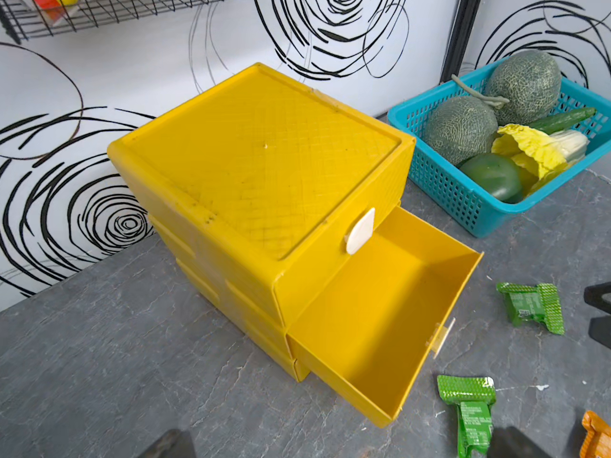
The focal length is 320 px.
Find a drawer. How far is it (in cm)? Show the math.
Position in the image: (363, 333)
Edge pixels: (333, 388), (428, 224)
Size in pixels = √((428 − 333)² + (388 − 224)²) = 190 px
Real size ≈ 19.3 cm
Distance from the camera = focal length × real size / size in pixels = 320 × 19.3 / 190 = 32.5 cm
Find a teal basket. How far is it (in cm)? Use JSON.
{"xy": [480, 213], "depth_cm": 46.1}
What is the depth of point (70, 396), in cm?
37.6
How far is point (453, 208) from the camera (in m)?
0.516
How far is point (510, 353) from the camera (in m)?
0.416
